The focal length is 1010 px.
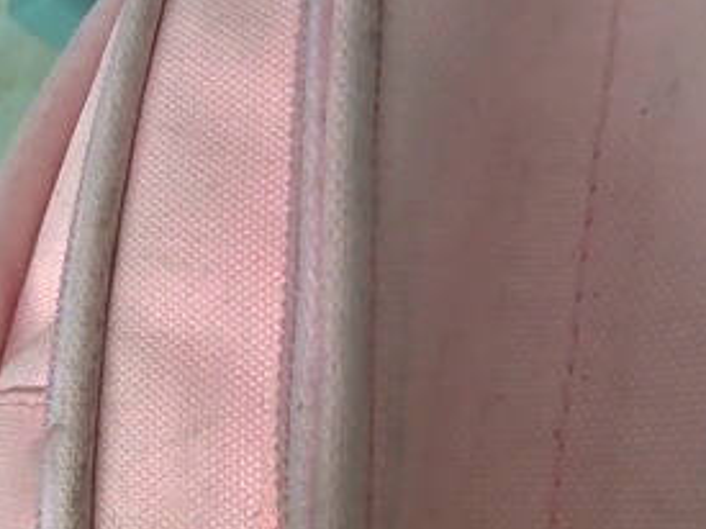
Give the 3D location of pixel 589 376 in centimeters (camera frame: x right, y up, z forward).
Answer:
(2.6, -1.2, 11.0)

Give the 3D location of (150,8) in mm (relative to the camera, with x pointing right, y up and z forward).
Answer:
(-26, 32, 130)

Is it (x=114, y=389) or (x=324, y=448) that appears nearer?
(x=324, y=448)

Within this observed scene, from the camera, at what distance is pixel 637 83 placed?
118 mm

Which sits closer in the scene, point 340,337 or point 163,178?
point 340,337

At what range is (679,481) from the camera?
0.337 feet

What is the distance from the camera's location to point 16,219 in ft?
0.480

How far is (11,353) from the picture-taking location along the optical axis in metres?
0.143

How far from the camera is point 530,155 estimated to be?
0.115 metres

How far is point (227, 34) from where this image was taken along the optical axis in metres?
0.126

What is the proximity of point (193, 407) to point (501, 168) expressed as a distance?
0.044m

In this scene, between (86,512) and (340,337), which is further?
(86,512)

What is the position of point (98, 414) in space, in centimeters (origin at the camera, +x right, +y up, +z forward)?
(-3.1, -1.8, 12.0)

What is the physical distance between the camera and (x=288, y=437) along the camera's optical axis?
89 millimetres

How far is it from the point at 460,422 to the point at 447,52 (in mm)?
39

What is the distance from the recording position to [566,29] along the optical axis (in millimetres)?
119

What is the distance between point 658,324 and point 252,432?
0.151 feet

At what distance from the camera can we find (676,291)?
10.9cm

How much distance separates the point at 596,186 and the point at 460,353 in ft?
0.086

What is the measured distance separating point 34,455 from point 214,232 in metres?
0.038
